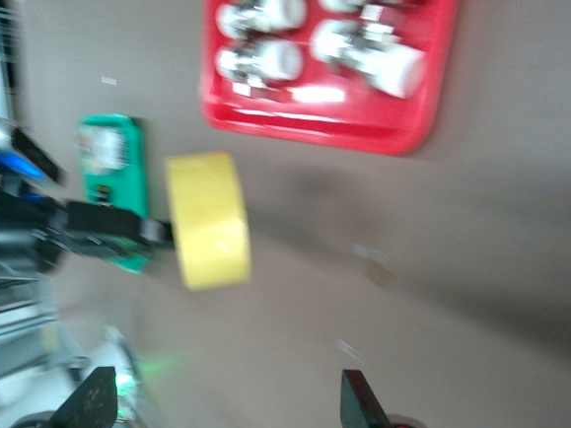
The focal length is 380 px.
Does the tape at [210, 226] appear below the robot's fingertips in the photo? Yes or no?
no
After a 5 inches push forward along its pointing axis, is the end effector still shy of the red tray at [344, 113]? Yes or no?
yes
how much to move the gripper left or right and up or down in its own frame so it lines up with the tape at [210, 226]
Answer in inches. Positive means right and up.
[-1.0, 2.1]
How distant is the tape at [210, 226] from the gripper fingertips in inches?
6.3
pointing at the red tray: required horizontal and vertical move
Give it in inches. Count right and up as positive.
[4.3, 6.5]
